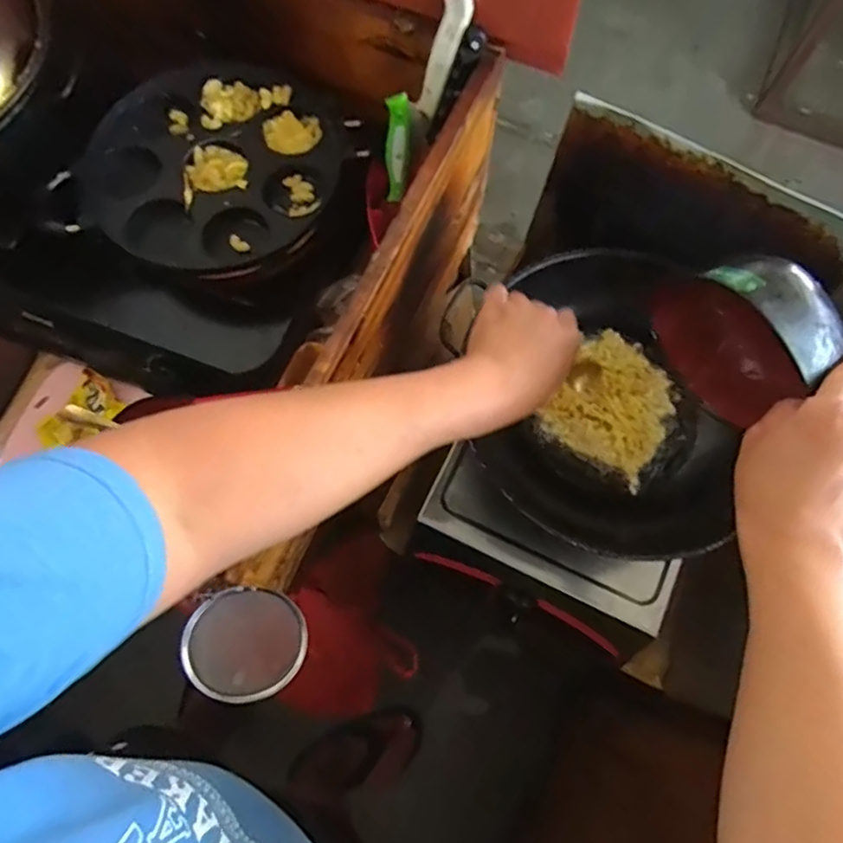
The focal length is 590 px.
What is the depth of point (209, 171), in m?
0.629
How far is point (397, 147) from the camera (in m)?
0.620
